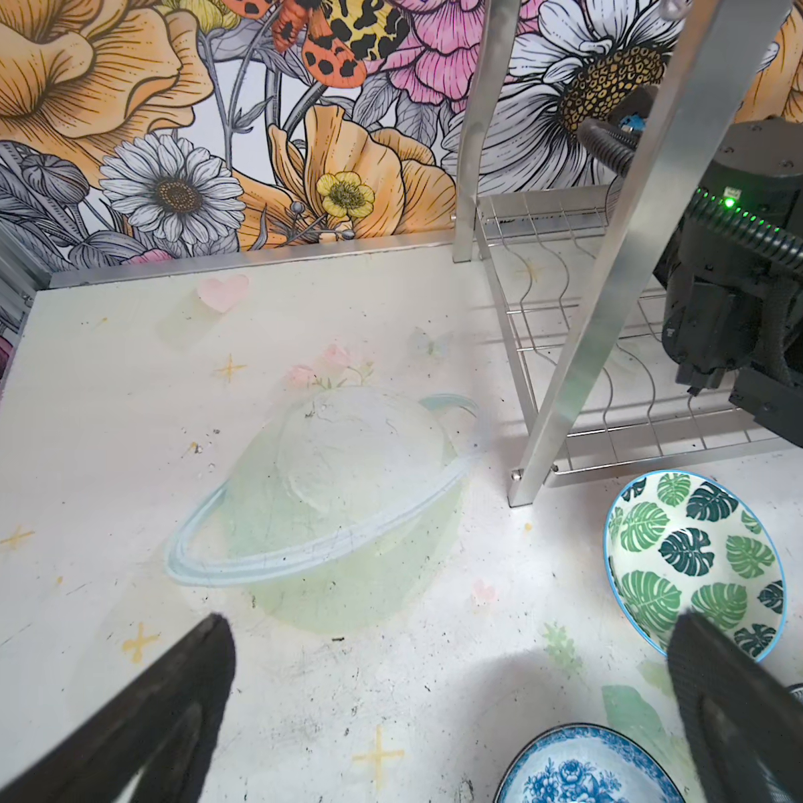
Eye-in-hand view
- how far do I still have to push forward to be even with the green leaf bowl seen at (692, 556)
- 7.7 inches from the fingertips.
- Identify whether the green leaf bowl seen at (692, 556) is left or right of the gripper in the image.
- Easy: right.
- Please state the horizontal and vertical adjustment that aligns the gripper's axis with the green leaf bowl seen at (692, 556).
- It's 7.5 inches to the right and 7.1 inches down in the gripper's frame.
